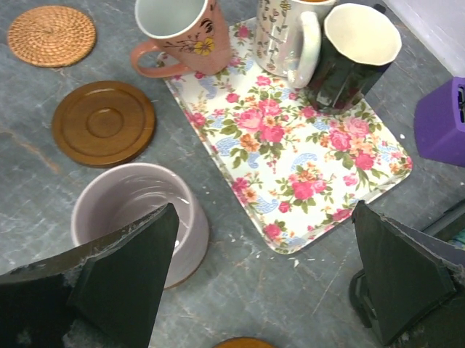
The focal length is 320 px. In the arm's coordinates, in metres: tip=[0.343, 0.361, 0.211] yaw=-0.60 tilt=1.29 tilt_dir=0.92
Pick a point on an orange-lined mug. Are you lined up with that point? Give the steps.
Orange-lined mug: pixel (203, 36)
Spot straight below the gripper: (235, 262)
Offset right in the image ≈ -0.048 m
Offset up in the image ≈ 0.208 m
Image right, in the arm's axes = (cos(yaw), sin(yaw)) = (cos(-0.60), sin(-0.60)) = (0.825, -0.565)
Image up, in the arm's axes = (-sin(yaw), cos(yaw)) = (0.565, 0.825)
Move = offset right × image right + offset up × image up = -0.048 × (0.825, -0.565) + 0.208 × (0.565, 0.825) = (0.078, 0.199) m
Target = tip + move = (0.343, 0.361) + (0.078, 0.199) = (0.421, 0.560) m
Distance to move = √(0.078² + 0.199²) = 0.214 m
Lined up (within 0.02 m)? 0.214 ≥ 0.02, so no
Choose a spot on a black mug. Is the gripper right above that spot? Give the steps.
Black mug: pixel (361, 36)
Spot straight below the gripper: (235, 262)
Offset right in the image ≈ 0.120 m
Offset up in the image ≈ 0.228 m
Image right, in the arm's axes = (cos(yaw), sin(yaw)) = (cos(-0.60), sin(-0.60)) = (0.825, -0.565)
Image up, in the arm's axes = (-sin(yaw), cos(yaw)) = (0.565, 0.825)
Move = offset right × image right + offset up × image up = 0.120 × (0.825, -0.565) + 0.228 × (0.565, 0.825) = (0.228, 0.120) m
Target = tip + move = (0.343, 0.361) + (0.228, 0.120) = (0.571, 0.481) m
Distance to move = √(0.228² + 0.120²) = 0.258 m
Lined up (within 0.02 m)? 0.258 ≥ 0.02, so no
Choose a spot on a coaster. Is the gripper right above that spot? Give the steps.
Coaster: pixel (51, 34)
Spot straight below the gripper: (235, 262)
Offset right in the image ≈ -0.243 m
Offset up in the image ≈ 0.274 m
Image right, in the arm's axes = (cos(yaw), sin(yaw)) = (cos(-0.60), sin(-0.60)) = (0.825, -0.565)
Image up, in the arm's axes = (-sin(yaw), cos(yaw)) = (0.565, 0.825)
Move = offset right × image right + offset up × image up = -0.243 × (0.825, -0.565) + 0.274 × (0.565, 0.825) = (-0.046, 0.363) m
Target = tip + move = (0.343, 0.361) + (-0.046, 0.363) = (0.297, 0.724) m
Distance to move = √((-0.046)² + 0.363²) = 0.366 m
Lined up (within 0.02 m)? 0.366 ≥ 0.02, so no
